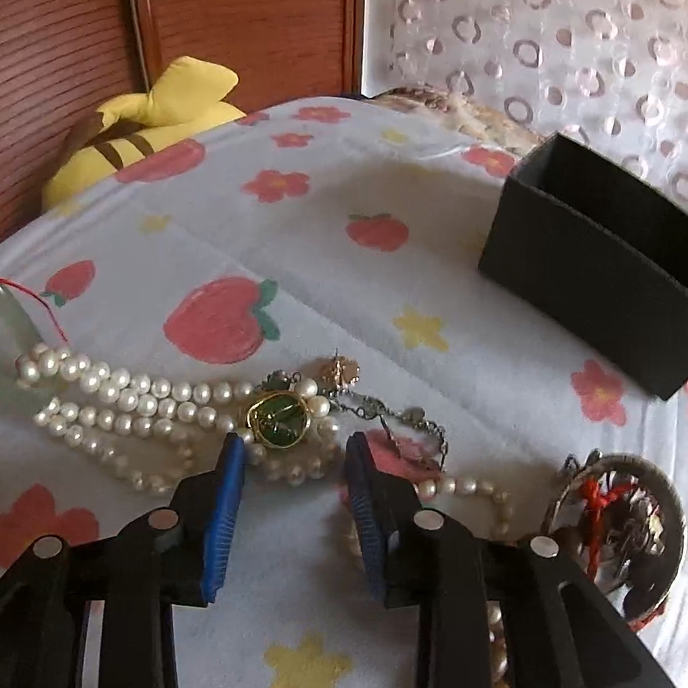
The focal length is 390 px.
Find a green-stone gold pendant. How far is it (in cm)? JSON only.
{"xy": [277, 418], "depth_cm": 12.7}
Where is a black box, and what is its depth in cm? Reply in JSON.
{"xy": [583, 238], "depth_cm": 12.5}
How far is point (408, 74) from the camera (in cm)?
167.4
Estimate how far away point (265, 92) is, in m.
0.867
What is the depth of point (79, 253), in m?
0.206
